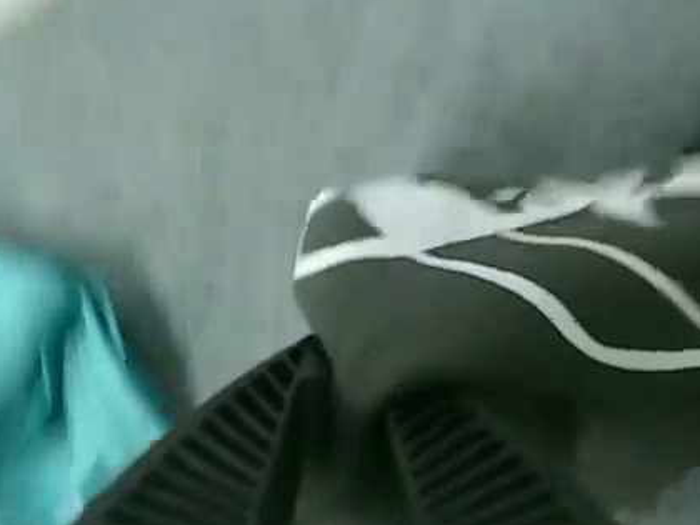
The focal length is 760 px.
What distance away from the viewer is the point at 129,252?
0.248 metres

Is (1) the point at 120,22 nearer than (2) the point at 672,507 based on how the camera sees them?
No

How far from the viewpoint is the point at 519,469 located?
0.325 ft

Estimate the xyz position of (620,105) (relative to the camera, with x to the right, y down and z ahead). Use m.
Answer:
(0.072, -0.042, 0.197)

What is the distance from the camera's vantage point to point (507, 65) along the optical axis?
0.205m

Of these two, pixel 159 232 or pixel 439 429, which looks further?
pixel 159 232

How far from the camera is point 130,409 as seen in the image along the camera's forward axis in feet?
0.789

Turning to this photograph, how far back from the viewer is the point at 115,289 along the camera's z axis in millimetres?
250

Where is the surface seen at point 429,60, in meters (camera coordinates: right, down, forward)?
(0.023, -0.058, 0.213)

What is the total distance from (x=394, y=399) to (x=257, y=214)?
0.393 ft

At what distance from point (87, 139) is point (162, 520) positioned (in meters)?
0.190

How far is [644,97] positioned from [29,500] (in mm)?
227

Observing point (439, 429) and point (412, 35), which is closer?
point (439, 429)

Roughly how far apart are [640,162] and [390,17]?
82 mm

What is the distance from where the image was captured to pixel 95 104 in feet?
0.832

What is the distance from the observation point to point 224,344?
23.4cm

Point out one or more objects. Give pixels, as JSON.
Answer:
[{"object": "dark shirt", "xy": [607, 309]}]

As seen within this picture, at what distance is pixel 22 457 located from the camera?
258 millimetres
